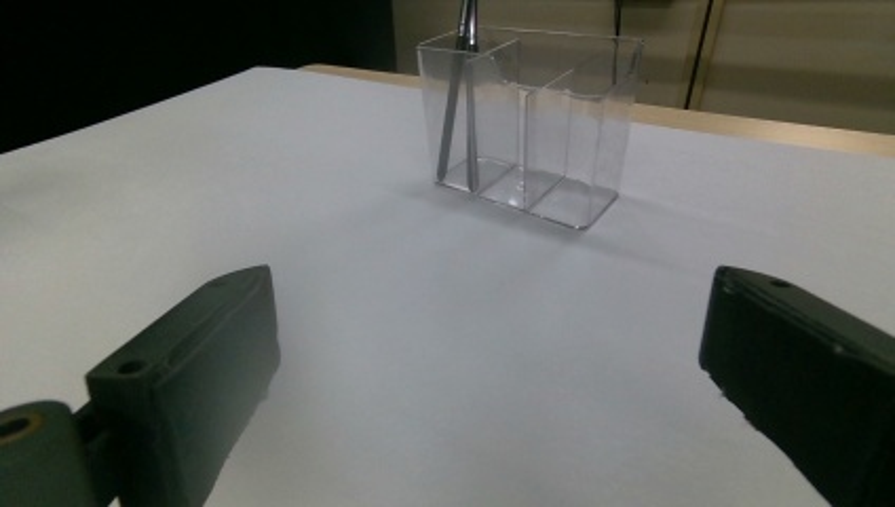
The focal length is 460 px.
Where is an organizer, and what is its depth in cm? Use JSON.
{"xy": [530, 142], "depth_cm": 27.3}
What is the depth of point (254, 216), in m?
0.34
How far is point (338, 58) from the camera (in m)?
1.29
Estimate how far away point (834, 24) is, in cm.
110.4
